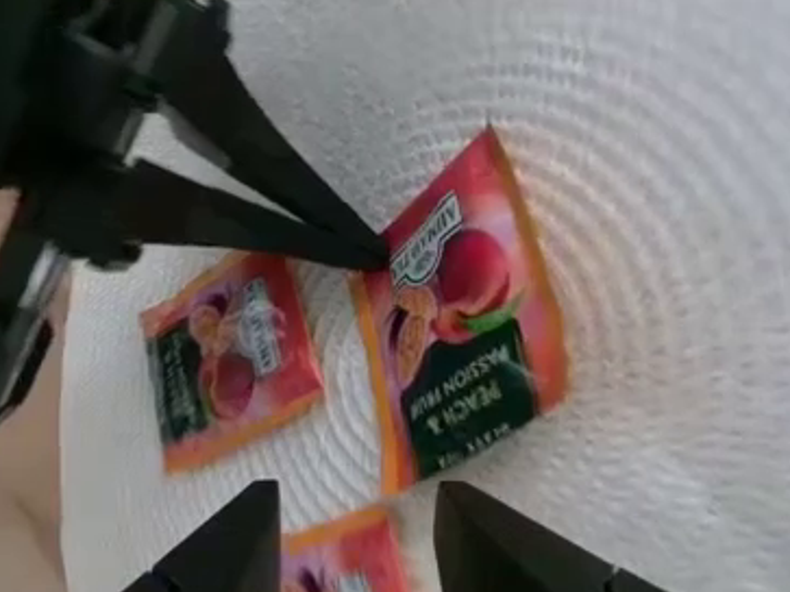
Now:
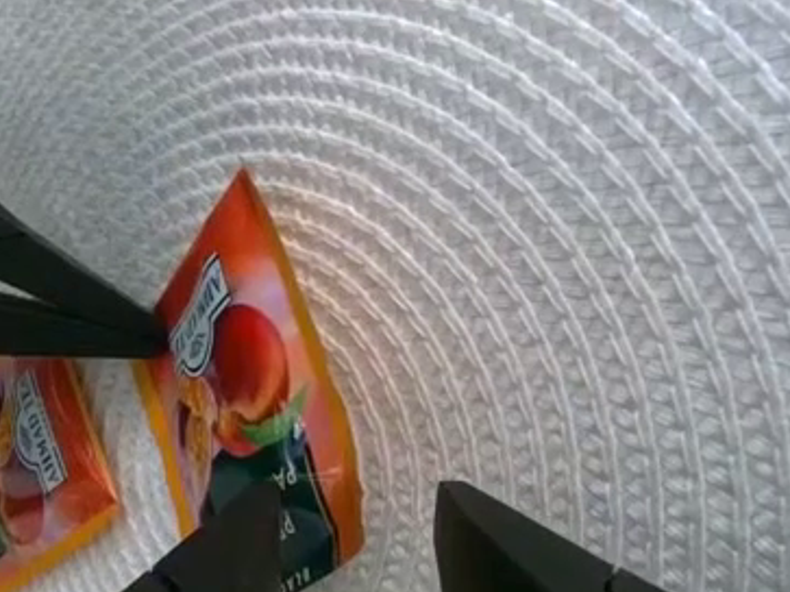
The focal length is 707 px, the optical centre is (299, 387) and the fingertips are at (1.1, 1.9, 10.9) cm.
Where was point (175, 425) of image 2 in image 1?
[386, 328]
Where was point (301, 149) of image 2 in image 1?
[532, 119]
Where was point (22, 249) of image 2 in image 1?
[298, 170]
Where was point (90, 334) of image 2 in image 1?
[337, 245]
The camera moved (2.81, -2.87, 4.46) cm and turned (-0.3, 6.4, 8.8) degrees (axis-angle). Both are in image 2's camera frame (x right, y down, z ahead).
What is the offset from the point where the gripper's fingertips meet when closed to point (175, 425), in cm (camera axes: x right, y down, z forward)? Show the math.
Same point in image 1: (386, 328)
Lens distortion: small
Corrected for the turn = (386, 328) rotated by (0.3, -6.4, -8.8) degrees = (297, 318)
Parallax in x = 297 - 175 = 122 px
Pixels from centre = 297 - 299 = -2 px
Depth = (focal length · move right - pixels from centre · move ahead) / parallax = (707 · 2.81 - (-2) · 4.46) / 122 = (1986.67 - (-8.92)) / 122 = 1995.59 / 122 = 16.4 cm
Right of the camera = (x - centre x) · depth / focal length = (175 - 299) · 16.4 / 707 = -2.9 cm
Down from the camera = (y - centre y) · depth / focal length = (425 - 387) · 16.4 / 707 = 0.9 cm
From the fingertips = (right, down, depth) - fingertips = (-2.9, 0.9, 16.4) - (1.1, 1.9, 10.9) = (-4.0, -1.0, 5.5) cm
Between the fingers? no
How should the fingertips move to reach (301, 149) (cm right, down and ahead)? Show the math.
Same point in image 1: (532, 119)
Lens distortion: small
Corrected for the turn = (532, 119) rotated by (0.3, -6.4, -8.8) degrees = (406, 96)
Parallax in x = 406 - 301 = 105 px
Pixels from centre = 406 - 299 = 107 px
Depth = (focal length · move right - pixels from centre · move ahead) / parallax = (707 · 2.81 - 107 · 4.46) / 105 = (1986.67 - 477.22) / 105 = 1509.45 / 105 = 14.4 cm
Right of the camera = (x - centre x) · depth / focal length = (301 - 299) · 14.4 / 707 = 0.0 cm
Down from the camera = (y - centre y) · depth / focal length = (149 - 387) · 14.4 / 707 = -4.8 cm
From the fingertips = (right, down, depth) - fingertips = (0.0, -4.8, 14.4) - (1.1, 1.9, 10.9) = (-1.1, -6.7, 3.5) cm
Between the fingers? no
